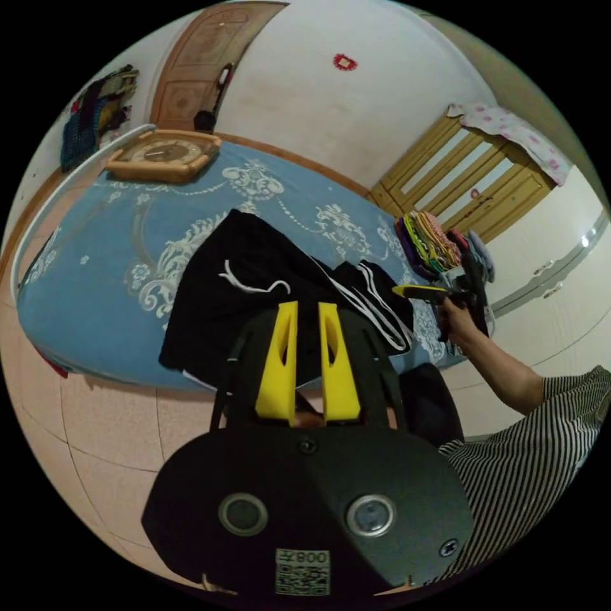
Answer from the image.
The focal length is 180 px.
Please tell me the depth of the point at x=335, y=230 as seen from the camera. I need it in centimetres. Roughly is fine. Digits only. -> 63
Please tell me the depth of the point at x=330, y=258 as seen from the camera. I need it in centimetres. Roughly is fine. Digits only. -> 54
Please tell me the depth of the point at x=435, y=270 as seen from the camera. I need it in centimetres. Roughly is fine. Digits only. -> 81
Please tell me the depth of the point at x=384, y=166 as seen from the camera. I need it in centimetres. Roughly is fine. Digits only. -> 198
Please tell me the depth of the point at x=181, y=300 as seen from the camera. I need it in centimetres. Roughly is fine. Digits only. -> 27
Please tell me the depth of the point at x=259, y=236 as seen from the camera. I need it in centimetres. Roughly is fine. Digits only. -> 40
